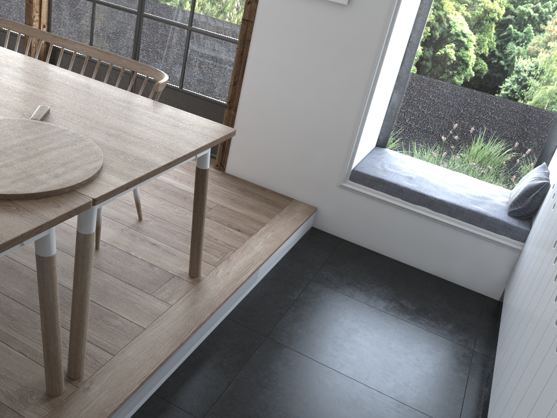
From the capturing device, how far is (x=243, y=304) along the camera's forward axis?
2.86 metres

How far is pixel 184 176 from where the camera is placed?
12.1 ft

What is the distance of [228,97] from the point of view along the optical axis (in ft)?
12.1

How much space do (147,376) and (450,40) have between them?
8.96 feet

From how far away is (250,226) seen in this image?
3286 millimetres

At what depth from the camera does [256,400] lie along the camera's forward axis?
2.32 m

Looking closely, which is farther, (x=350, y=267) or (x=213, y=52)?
(x=213, y=52)

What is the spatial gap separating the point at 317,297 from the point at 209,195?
3.13 feet

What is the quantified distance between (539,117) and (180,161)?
249 centimetres

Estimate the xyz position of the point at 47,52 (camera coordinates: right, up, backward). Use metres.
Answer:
(-1.82, 1.22, -4.33)

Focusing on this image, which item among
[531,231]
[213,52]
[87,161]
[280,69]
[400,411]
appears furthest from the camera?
[213,52]

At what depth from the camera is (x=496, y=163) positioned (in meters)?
3.77

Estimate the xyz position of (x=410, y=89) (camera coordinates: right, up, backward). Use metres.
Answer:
(0.86, 0.78, -3.82)

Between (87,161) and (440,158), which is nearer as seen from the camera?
(87,161)

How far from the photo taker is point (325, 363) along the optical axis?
261 centimetres

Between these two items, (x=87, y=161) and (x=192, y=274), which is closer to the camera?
(x=87, y=161)

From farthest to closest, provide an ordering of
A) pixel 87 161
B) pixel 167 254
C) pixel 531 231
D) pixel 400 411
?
pixel 531 231, pixel 167 254, pixel 400 411, pixel 87 161

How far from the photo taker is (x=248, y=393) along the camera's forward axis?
235 cm

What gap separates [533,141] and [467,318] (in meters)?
1.22

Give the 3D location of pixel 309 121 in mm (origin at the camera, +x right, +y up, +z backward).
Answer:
(186, 536, -3527)

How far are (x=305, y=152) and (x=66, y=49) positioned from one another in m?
2.09

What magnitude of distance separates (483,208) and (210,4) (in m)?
2.11

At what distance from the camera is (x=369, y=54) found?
325cm
